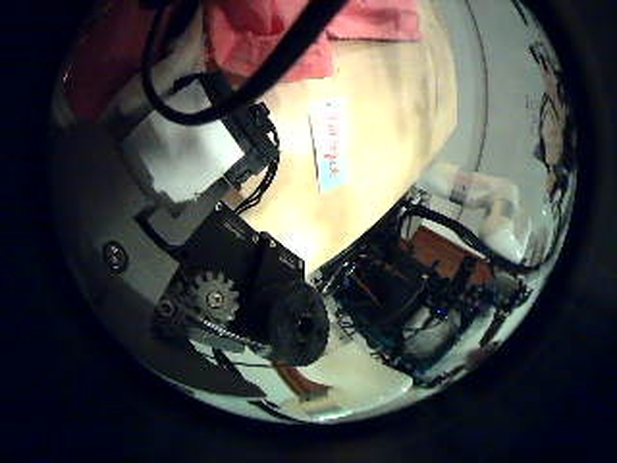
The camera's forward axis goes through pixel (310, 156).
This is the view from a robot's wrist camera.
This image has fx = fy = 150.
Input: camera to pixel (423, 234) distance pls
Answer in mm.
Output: 1115 millimetres
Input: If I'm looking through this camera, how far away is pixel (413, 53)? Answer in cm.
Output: 17.9 centimetres
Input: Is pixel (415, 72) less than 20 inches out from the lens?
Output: Yes
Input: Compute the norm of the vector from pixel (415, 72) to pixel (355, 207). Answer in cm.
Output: 24.2 centimetres
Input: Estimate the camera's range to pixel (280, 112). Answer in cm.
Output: 10.8 centimetres
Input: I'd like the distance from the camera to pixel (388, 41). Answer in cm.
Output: 14.5 centimetres
